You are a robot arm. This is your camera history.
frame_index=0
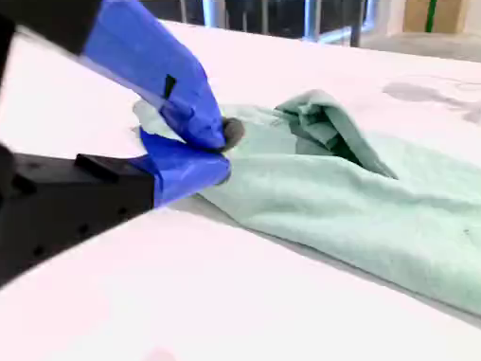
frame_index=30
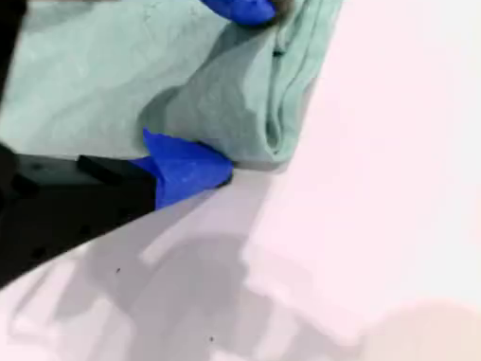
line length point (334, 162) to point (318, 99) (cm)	2.6
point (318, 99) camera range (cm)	14.1
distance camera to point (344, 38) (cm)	13.9
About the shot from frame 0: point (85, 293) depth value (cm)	17.2
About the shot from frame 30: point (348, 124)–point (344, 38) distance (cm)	3.5
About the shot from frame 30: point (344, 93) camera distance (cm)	13.8
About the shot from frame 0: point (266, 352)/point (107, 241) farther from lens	point (107, 241)
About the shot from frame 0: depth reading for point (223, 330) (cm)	15.2
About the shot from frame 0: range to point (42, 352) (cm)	15.0
